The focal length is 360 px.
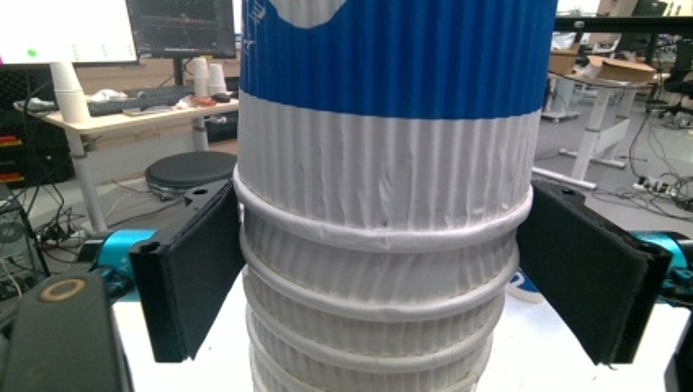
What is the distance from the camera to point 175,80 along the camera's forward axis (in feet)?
6.111

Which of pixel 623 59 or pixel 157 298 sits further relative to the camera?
pixel 623 59

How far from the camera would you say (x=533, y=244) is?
0.284ft

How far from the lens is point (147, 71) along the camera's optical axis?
199.2 cm

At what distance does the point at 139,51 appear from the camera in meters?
1.550

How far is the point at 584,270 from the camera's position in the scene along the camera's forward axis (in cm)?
7.1

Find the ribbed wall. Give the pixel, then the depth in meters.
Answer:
[380,270], 0.061 meters

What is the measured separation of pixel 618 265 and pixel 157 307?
0.276 ft

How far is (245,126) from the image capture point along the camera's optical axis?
67 millimetres

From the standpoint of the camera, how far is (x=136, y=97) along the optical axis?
1.458 m

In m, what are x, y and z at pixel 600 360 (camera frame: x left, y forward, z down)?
(-0.051, 0.070, 0.033)

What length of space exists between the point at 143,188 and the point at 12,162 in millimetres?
709

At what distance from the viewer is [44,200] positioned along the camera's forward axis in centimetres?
191.8

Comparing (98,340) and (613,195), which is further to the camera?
(613,195)

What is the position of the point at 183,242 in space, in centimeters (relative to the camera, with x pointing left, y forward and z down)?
(3.1, 6.7, 0.9)

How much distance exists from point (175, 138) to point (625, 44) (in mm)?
2841

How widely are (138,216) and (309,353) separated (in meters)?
2.085

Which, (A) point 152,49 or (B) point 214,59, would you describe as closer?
(A) point 152,49
